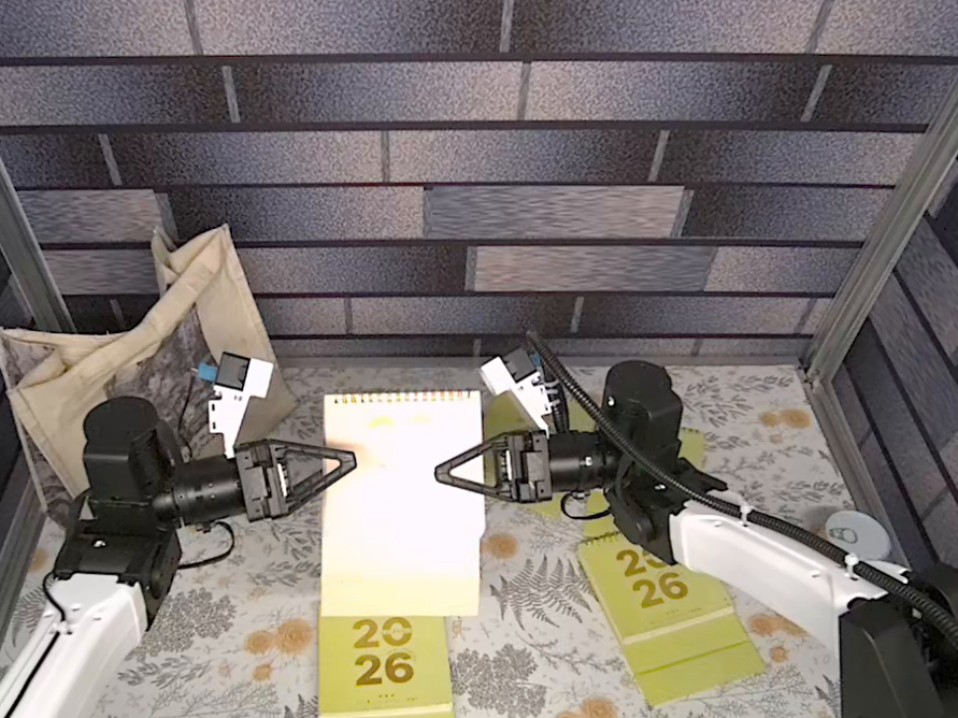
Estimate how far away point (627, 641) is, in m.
0.931
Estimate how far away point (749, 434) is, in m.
1.147
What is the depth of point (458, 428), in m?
0.735
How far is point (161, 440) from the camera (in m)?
0.628
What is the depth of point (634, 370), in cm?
69.5
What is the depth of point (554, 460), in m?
0.722
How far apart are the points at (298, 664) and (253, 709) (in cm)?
7.1
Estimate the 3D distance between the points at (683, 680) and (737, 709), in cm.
6.4
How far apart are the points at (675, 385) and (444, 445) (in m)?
0.605
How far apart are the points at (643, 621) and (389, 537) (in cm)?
39.3
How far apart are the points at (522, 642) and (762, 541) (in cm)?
41.5
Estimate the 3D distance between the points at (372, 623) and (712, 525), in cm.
44.9
